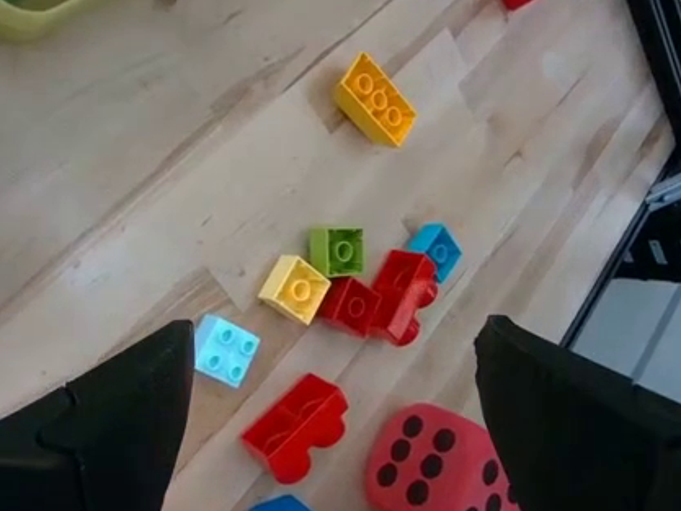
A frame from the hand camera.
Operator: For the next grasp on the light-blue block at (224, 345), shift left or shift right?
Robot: left
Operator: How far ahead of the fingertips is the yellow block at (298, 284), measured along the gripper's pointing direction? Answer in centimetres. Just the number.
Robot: 20.6
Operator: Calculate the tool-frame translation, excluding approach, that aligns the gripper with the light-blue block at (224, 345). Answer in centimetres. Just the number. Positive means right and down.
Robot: [-4.5, 10.1]
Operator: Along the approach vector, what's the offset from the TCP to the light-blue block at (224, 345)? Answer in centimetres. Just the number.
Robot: 16.9
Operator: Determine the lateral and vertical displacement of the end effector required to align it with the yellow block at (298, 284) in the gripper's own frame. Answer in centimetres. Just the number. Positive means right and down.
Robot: [-0.3, 8.0]
